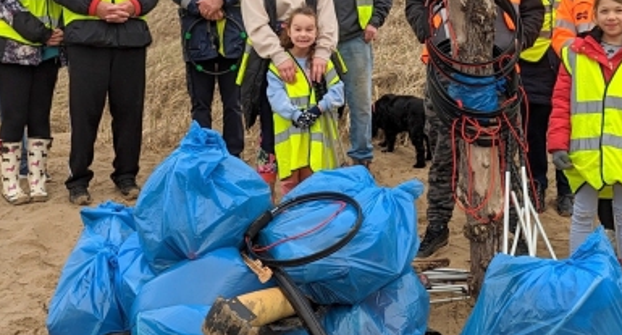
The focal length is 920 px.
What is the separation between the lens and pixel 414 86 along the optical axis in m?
10.4

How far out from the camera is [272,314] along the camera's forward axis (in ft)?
11.3

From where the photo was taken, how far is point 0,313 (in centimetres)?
521

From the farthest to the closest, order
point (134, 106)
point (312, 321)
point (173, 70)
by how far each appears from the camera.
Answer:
point (173, 70) → point (134, 106) → point (312, 321)

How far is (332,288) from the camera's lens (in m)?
3.70

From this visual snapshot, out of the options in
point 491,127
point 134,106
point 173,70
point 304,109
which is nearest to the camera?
point 491,127

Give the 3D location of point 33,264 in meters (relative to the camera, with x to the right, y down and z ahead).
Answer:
(-1.70, 0.59, 5.88)

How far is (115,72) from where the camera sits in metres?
6.60

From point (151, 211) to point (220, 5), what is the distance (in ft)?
9.82

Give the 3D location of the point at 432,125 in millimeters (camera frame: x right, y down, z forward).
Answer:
(760, -264, 5762)

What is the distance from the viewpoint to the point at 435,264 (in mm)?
5176

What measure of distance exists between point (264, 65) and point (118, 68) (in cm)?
123

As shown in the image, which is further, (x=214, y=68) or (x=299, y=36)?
(x=214, y=68)

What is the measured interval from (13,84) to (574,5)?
3872 mm

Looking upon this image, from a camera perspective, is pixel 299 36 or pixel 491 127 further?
pixel 299 36

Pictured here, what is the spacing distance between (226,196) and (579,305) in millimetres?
1476

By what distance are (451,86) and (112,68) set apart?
2.79 meters

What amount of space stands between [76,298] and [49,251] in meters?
2.11

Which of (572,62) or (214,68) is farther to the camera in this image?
(214,68)

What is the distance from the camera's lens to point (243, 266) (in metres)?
3.75

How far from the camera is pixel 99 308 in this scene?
4050mm

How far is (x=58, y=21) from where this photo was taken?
6650 mm

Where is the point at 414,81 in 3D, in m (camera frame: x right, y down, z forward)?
(1.19, -0.99, 10.61)
